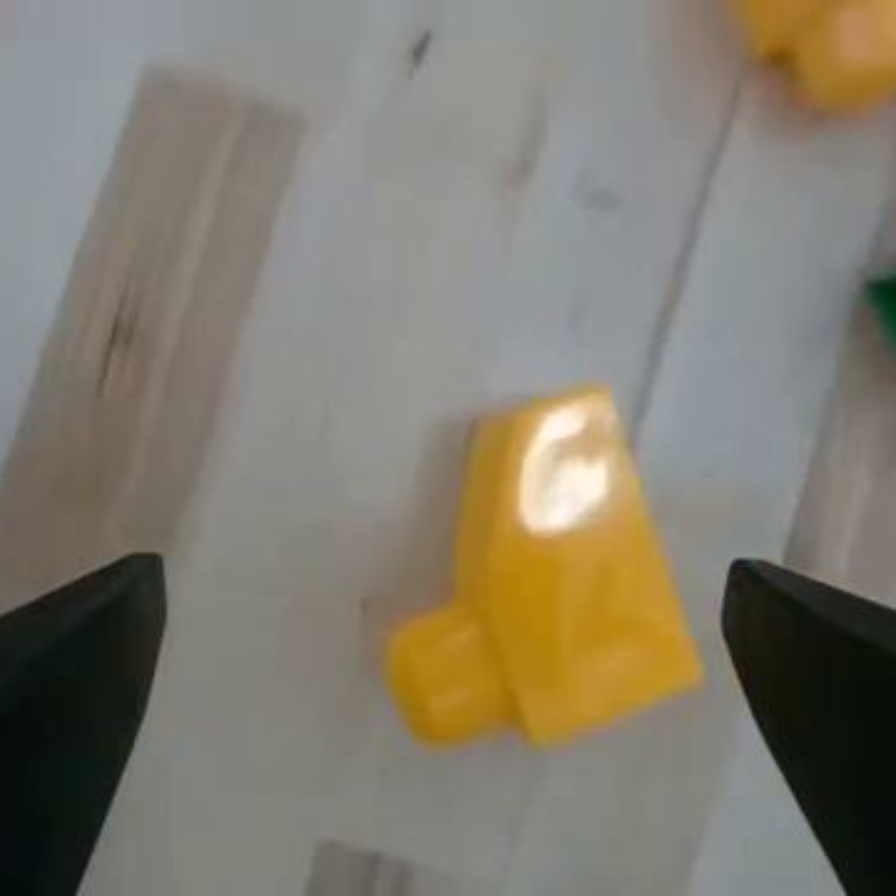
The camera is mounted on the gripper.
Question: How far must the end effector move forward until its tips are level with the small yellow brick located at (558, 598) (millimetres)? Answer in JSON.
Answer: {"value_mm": 42}

